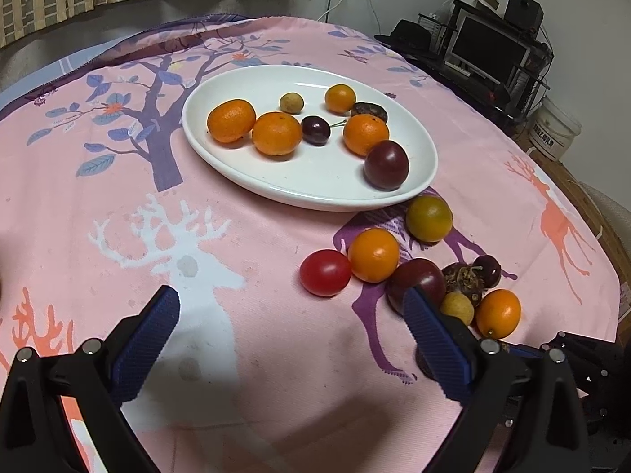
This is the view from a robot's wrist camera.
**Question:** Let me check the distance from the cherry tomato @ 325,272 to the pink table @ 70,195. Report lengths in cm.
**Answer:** ~21.9 centimeters

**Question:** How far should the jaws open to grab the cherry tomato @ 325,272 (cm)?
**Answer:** ~3.2 centimeters

